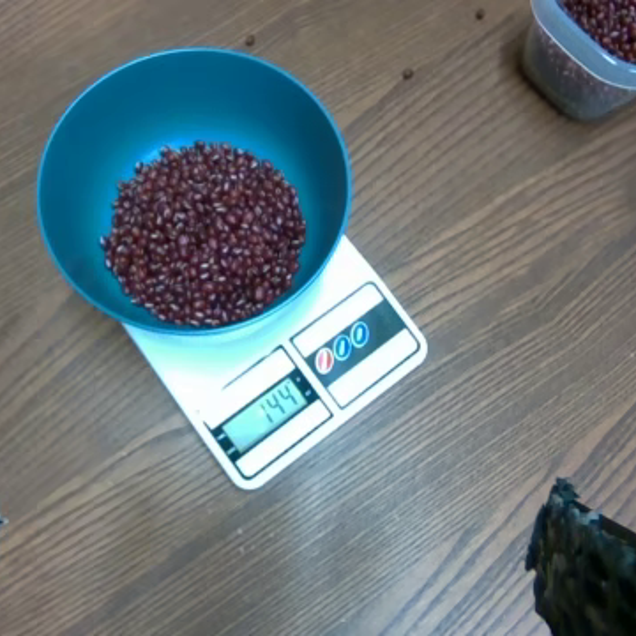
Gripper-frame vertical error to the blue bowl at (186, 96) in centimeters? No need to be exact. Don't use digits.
up four centimetres
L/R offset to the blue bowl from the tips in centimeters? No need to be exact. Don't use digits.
left five centimetres
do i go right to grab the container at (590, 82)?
yes
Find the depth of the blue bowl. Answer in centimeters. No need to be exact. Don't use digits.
thirty-five centimetres
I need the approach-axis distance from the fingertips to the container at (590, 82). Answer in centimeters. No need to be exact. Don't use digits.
thirty-four centimetres
